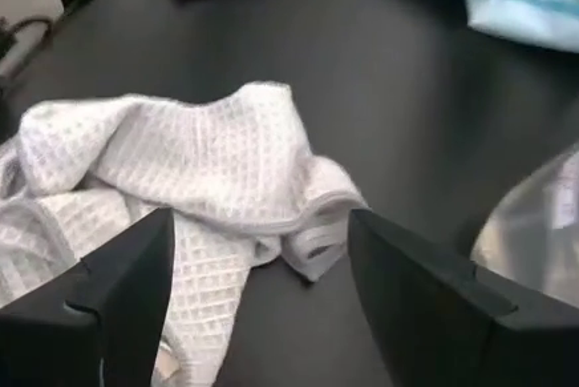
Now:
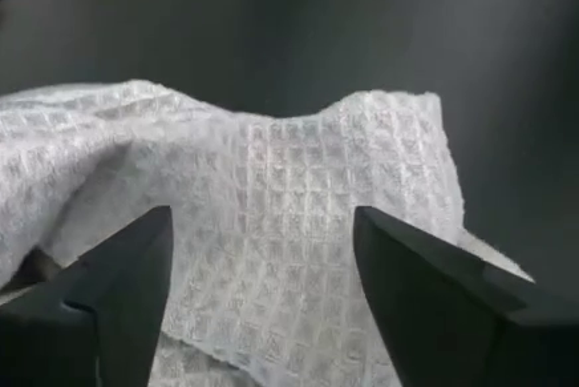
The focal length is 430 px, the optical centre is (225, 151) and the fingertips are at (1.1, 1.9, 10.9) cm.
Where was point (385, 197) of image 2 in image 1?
[264, 128]
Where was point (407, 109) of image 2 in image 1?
[272, 89]
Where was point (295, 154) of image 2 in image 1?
[220, 118]
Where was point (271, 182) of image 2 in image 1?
[209, 134]
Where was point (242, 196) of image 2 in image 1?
[195, 141]
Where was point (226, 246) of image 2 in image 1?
[191, 166]
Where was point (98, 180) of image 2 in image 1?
[122, 133]
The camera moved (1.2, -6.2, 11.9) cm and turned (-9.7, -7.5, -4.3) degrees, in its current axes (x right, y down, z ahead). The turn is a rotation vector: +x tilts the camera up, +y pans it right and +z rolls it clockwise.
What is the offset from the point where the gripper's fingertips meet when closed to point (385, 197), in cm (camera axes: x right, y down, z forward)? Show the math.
Same point in image 1: (264, 128)
Lens distortion: small
Without the rotation = (264, 128) rotated by (9.7, 7.5, 4.3) degrees = (328, 58)
Disparity in y = 58 − 197 = -139 px
Pixels from centre = 58 − 151 = -93 px
Depth = (focal length × move down − pixels from centre × move ahead) / disparity = (430 × (-6.2) − (-93) × 11.9) / (-139) = (-2666 − (-1106.7)) / (-139) = -1559.3 / (-139) = 11.2 cm
Right of the camera = (x − centre x) × depth / focal length = (385 − 225) × 11.2 / 430 = 4.2 cm
Down from the camera = (y − centre y) × depth / focal length = (197 − 151) × 11.2 / 430 = 1.2 cm
From the fingertips = (right, down, depth) − fingertips = (4.2, 1.2, 11.2) − (1.1, 1.9, 10.9) = (3.1, -0.7, 0.3) cm
Would closing now pinch that exact spot? maybe
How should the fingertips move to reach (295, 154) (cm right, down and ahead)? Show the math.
Same point in image 1: (220, 118)
Lens distortion: small
Without the rotation = (220, 118) rotated by (9.7, 7.5, 4.3) degrees = (283, 44)
Disparity in y = 44 − 154 = -110 px
Pixels from centre = 44 − 151 = -107 px
Depth = (focal length × move down − pixels from centre × move ahead) / disparity = (430 × (-6.2) − (-107) × 11.9) / (-110) = (-2666 − (-1273.3)) / (-110) = -1392.7 / (-110) = 12.7 cm
Right of the camera = (x − centre x) × depth / focal length = (295 − 225) × 12.7 / 430 = 2.1 cm
Down from the camera = (y − centre y) × depth / focal length = (154 − 151) × 12.7 / 430 = 0.1 cm
From the fingertips = (right, down, depth) − fingertips = (2.1, 0.1, 12.7) − (1.1, 1.9, 10.9) = (1.0, -1.8, 1.8) cm
Would closing now pinch that exact spot? no
